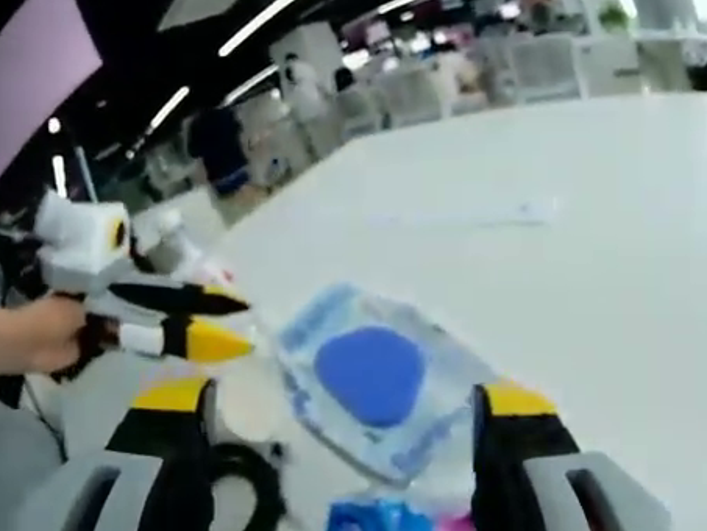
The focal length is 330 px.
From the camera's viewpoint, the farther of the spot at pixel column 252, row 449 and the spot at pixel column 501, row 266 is the spot at pixel column 501, row 266.
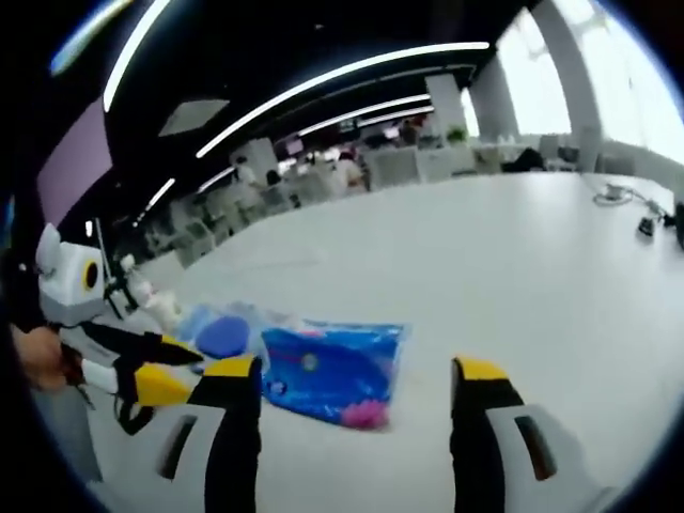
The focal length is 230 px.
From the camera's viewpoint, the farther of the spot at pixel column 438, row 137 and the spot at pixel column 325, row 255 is the spot at pixel column 438, row 137.
